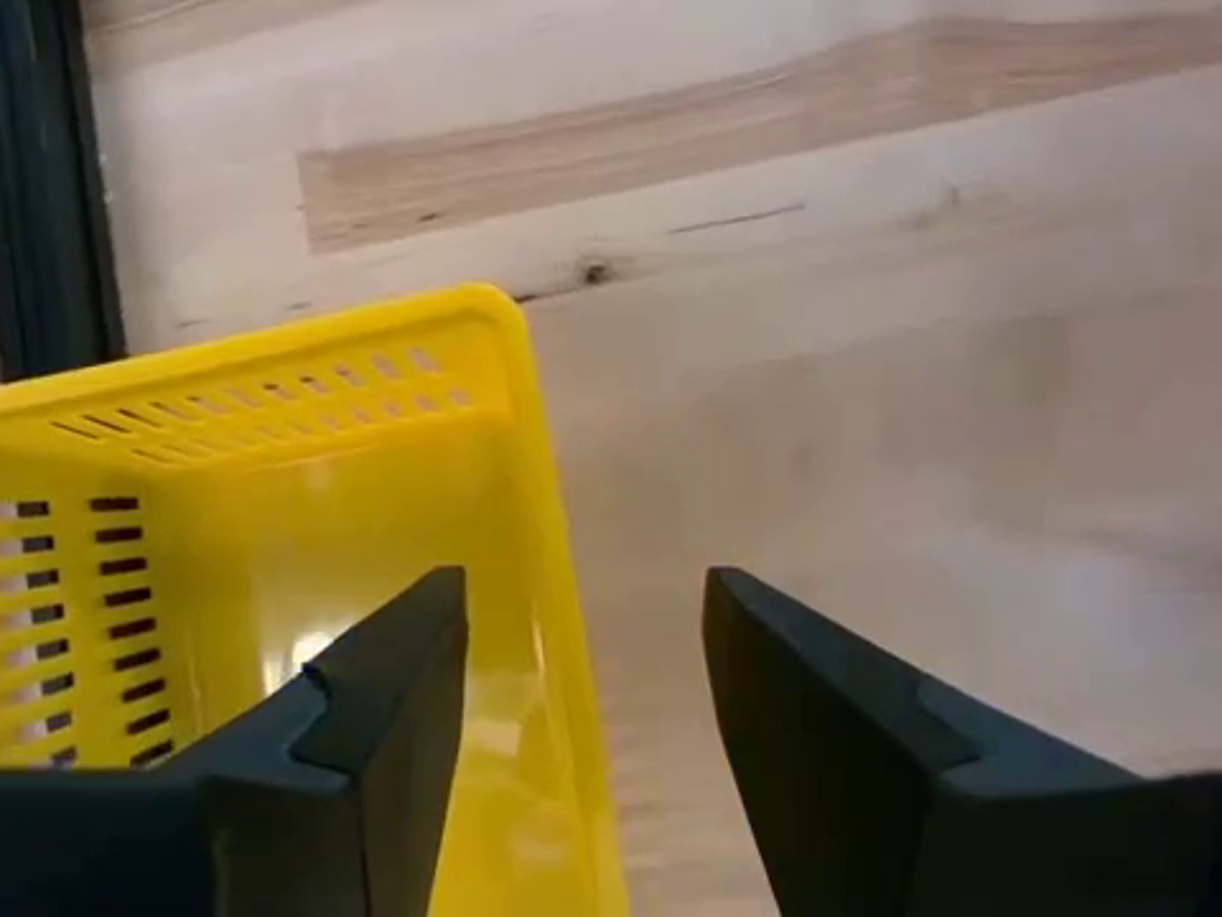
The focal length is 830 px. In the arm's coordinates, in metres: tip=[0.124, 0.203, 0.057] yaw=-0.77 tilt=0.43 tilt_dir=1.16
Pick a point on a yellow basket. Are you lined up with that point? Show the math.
Yellow basket: pixel (187, 500)
Spot straight below the gripper: (622, 569)
Gap right in the picture ≈ -0.101 m
Gap up in the picture ≈ 0.015 m
Picture right, in the arm's axes = (cos(yaw), sin(yaw)) = (cos(-0.77), sin(-0.77)) = (0.718, -0.696)
Picture up, in the arm's axes = (-sin(yaw), cos(yaw)) = (0.696, 0.718)
Move = gap right × picture right + gap up × picture up = -0.101 × (0.718, -0.696) + 0.015 × (0.696, 0.718) = (-0.062, 0.081) m
Target = tip + move = (0.124, 0.203) + (-0.062, 0.081) = (0.062, 0.284) m
Distance to move = √((-0.062)² + 0.081²) = 0.102 m
Lined up (within 0.02 m)? 0.102 ≥ 0.02, so no
